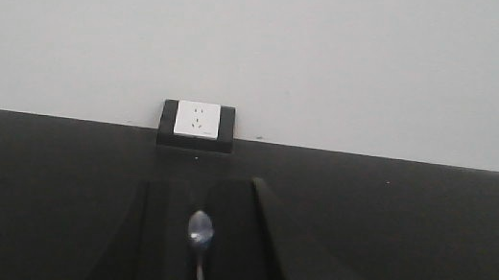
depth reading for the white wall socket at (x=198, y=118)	93.0 centimeters
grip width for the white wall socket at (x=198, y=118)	8.5 centimeters
